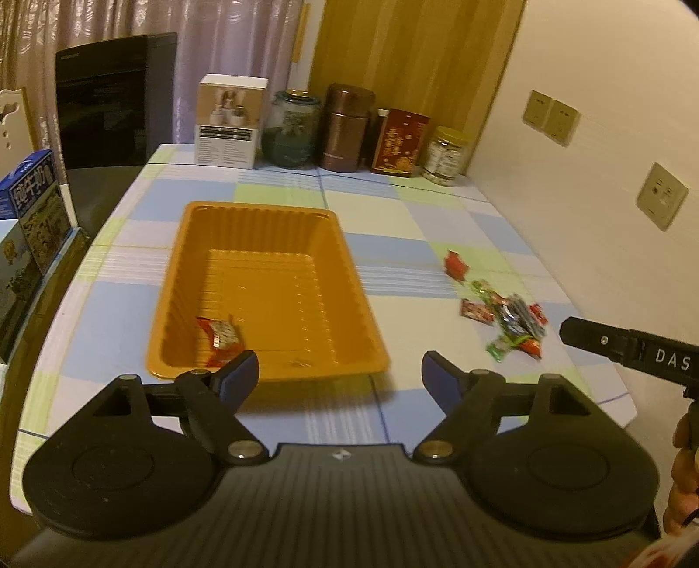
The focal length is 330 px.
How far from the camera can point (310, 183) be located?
0.664 m

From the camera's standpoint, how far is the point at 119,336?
304mm

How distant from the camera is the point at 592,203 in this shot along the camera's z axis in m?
0.493

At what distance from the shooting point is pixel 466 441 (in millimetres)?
62

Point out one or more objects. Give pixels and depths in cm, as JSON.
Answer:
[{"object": "checked tablecloth", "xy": [393, 420], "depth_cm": 31.4}, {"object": "white box", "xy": [229, 126], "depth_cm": 58.5}, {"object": "red wrapper", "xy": [217, 339], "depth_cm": 30.3}, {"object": "orange tray", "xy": [267, 245], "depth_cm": 46.4}, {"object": "loose snacks", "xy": [509, 321], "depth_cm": 43.8}]

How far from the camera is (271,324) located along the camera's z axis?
1.231 feet

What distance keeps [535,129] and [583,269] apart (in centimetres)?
35.5

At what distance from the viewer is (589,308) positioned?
502mm

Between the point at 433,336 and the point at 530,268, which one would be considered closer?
the point at 433,336

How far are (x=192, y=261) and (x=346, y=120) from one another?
47.5 cm

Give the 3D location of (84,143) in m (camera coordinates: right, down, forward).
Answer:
(-0.734, -0.382, 0.667)

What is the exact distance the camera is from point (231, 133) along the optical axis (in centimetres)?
59.7

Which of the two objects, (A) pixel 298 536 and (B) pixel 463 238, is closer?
(A) pixel 298 536

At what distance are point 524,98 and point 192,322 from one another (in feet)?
2.833

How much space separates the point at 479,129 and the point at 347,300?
2.467ft

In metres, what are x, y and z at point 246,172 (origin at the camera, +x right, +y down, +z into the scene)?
(-0.195, -0.218, 0.643)

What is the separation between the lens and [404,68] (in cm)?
67.3

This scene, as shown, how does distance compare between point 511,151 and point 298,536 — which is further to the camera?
point 511,151
